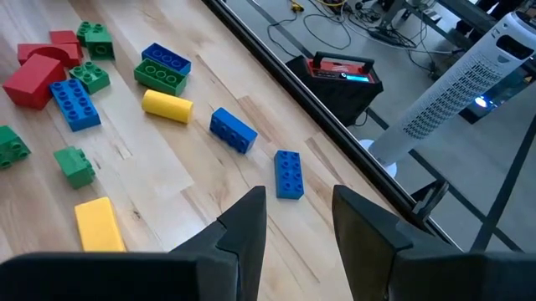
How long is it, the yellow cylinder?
It measures roughly 0.064m.

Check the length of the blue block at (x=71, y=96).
0.066m end to end.

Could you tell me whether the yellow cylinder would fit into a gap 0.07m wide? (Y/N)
Y.

